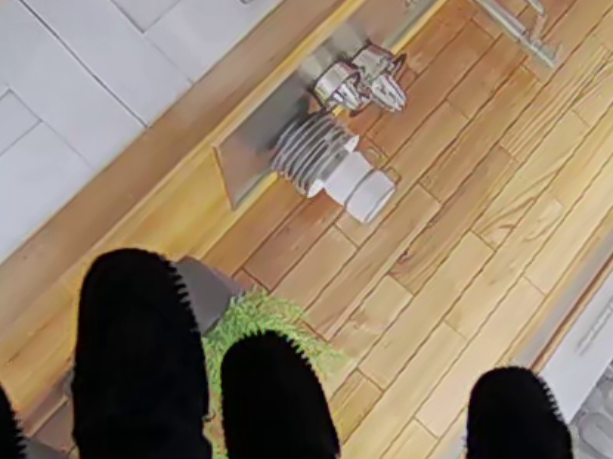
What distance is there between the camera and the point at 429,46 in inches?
27.14

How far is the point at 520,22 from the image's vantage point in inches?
28.56

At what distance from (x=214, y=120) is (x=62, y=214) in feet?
0.431

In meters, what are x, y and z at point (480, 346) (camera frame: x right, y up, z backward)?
(0.136, -0.092, -0.619)

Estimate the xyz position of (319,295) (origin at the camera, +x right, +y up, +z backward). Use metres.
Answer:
(0.010, -0.050, -0.591)

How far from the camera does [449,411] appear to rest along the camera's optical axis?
23.46 inches

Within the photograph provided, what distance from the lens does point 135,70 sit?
598 millimetres

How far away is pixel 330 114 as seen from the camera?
0.637m

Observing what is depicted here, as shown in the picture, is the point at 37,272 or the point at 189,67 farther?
the point at 189,67

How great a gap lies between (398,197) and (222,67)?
16.4 cm

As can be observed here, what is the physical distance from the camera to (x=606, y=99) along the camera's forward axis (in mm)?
731

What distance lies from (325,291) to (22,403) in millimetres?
222

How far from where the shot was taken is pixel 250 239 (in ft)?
1.935

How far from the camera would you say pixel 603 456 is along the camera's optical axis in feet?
2.052

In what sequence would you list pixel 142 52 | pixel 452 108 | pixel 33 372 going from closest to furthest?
pixel 33 372 < pixel 142 52 < pixel 452 108

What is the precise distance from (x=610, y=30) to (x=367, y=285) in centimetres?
35.6

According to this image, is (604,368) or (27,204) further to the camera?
(604,368)

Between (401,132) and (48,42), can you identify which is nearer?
(48,42)

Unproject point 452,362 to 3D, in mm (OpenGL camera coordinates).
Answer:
(113, -103, -608)

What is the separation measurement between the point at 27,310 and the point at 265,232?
17.2cm

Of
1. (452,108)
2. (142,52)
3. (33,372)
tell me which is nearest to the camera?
(33,372)

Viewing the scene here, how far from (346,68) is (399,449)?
299 mm

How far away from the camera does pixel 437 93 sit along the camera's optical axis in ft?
2.225
